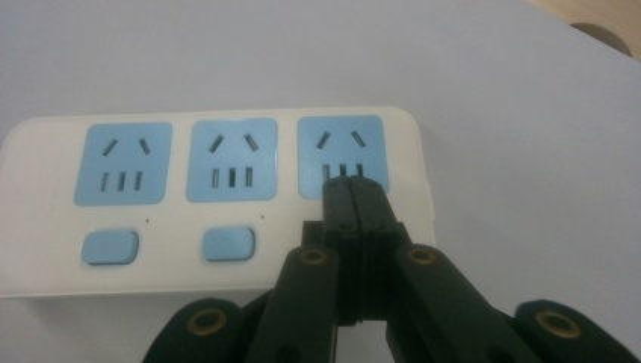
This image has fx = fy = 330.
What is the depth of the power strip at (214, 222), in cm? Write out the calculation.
Physical span ≈ 6.9 cm
Edge pixels: (211, 112), (217, 288)
Span in the image = √((217 - 211)² + (288 - 112)²) = 176 px
Depth = focal length × physical span / span in the image = 330 × 6.9 / 176 = 12.9 cm
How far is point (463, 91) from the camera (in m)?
0.173
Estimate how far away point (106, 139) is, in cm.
13.0
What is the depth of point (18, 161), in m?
0.127
